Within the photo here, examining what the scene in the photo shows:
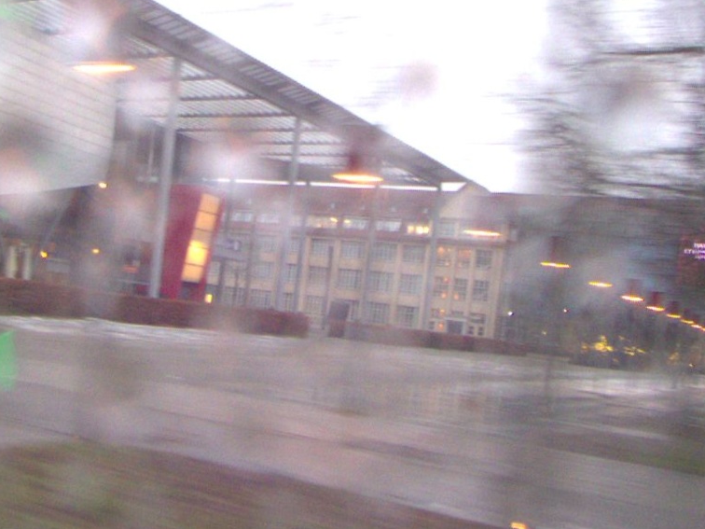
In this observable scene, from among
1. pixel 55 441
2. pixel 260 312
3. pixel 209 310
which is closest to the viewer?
pixel 55 441

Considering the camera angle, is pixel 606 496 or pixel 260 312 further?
pixel 260 312

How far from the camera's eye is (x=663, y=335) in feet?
130

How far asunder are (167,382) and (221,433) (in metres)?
4.46

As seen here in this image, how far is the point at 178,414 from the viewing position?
10675 mm

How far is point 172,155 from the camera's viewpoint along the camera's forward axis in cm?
5710

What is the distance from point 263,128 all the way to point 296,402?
7868 millimetres

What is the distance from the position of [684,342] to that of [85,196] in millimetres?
53055

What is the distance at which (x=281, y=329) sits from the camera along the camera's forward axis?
50.4 metres

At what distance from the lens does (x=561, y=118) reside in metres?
5.28

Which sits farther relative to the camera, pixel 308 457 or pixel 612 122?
pixel 308 457

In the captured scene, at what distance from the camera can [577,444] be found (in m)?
12.5

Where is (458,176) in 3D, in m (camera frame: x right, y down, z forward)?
(0.61, -0.49, 5.62)

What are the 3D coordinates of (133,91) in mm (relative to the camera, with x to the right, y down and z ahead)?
(-1889, -1430, 7852)

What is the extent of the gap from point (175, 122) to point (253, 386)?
44.1 m

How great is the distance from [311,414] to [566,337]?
23.9ft

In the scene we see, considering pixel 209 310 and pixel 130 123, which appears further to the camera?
pixel 209 310

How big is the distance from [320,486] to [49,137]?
45850 mm

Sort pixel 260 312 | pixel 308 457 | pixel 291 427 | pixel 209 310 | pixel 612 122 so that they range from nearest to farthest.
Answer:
pixel 612 122 < pixel 308 457 < pixel 291 427 < pixel 209 310 < pixel 260 312

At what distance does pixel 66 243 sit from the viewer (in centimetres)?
5777

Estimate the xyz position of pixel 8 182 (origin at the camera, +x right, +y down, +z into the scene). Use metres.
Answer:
(-17.87, -4.10, 46.42)

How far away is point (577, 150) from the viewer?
5.23m

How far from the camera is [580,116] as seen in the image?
5214mm
